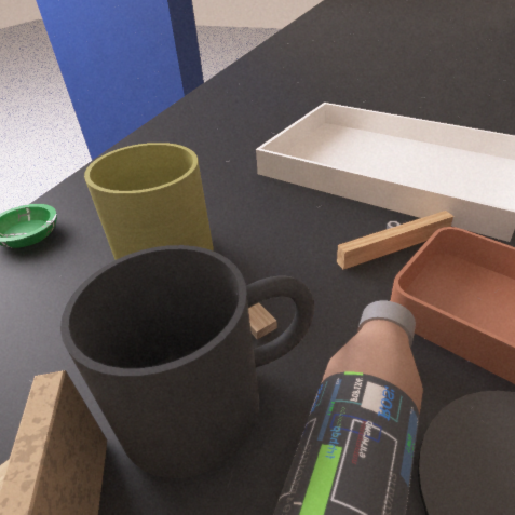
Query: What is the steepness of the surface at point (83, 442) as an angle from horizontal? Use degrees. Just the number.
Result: 90
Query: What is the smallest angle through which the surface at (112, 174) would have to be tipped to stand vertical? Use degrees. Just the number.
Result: 0
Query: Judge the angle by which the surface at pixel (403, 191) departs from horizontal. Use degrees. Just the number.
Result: 89
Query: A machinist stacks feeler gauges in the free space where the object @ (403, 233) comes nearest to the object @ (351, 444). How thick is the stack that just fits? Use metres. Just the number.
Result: 0.07
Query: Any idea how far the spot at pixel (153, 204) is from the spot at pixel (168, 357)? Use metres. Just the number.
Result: 0.09
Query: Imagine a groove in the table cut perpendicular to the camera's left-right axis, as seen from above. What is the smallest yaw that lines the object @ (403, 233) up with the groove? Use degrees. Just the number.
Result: 71
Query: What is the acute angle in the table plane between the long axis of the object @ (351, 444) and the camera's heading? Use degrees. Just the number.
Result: 27
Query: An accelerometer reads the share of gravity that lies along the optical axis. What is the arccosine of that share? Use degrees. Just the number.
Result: 51
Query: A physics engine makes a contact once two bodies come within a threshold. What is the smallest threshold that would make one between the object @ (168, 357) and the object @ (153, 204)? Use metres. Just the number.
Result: 0.07
